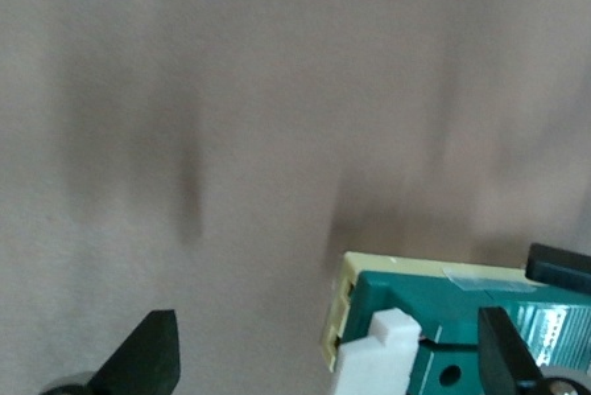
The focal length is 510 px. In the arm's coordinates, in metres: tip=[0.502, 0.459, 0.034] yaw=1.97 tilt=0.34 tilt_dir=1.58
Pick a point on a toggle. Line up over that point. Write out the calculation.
Toggle: at (373, 382)
Spot straight below the gripper: (302, 262)
Error right in the image ≈ 0.013 m
Error up in the image ≈ -0.022 m
Image right, in the arm's axes = (cos(yaw), sin(yaw)) = (cos(1.97), sin(1.97)) = (-0.389, 0.921)
Image up, in the arm's axes = (-sin(yaw), cos(yaw)) = (-0.921, -0.389)
Move = error right × image right + error up × image up = 0.013 × (-0.389, 0.921) + (-0.022) × (-0.921, -0.389) = (0.015, 0.021) m
Target = tip + move = (0.502, 0.459) + (0.015, 0.021) = (0.517, 0.480) m
Distance to move = √(0.015² + 0.021²) = 0.026 m
Lined up already (within 0.02 m)? 0.026 ≥ 0.02, so no
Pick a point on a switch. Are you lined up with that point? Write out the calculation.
Switch: at (445, 328)
Spot straight below the gripper: (302, 262)
Error right in the image ≈ 0.039 m
Error up in the image ≈ -0.009 m
Image right, in the arm's axes = (cos(yaw), sin(yaw)) = (cos(1.97), sin(1.97)) = (-0.389, 0.921)
Image up, in the arm's axes = (-sin(yaw), cos(yaw)) = (-0.921, -0.389)
Move = error right × image right + error up × image up = 0.039 × (-0.389, 0.921) + (-0.009) × (-0.921, -0.389) = (-0.007, 0.039) m
Target = tip + move = (0.502, 0.459) + (-0.007, 0.039) = (0.495, 0.498) m
Distance to move = √((-0.007)² + 0.039²) = 0.040 m
Lined up (within 0.02 m)? 0.040 ≥ 0.02, so no
